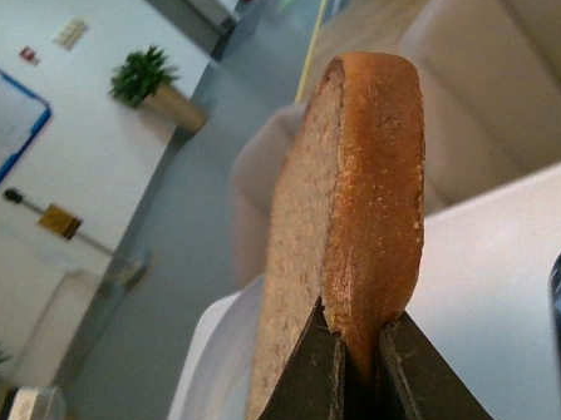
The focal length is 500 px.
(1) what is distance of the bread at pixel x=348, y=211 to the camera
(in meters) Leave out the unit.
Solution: 0.090
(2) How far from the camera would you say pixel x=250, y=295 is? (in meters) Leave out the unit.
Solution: 0.354
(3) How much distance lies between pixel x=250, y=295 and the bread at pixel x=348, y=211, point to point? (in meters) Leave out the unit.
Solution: 0.273
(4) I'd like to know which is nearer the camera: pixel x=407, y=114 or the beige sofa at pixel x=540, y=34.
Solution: pixel x=407, y=114
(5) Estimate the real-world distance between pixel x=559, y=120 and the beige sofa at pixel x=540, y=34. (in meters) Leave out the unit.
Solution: 0.140
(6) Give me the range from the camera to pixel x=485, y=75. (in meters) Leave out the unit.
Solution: 0.720
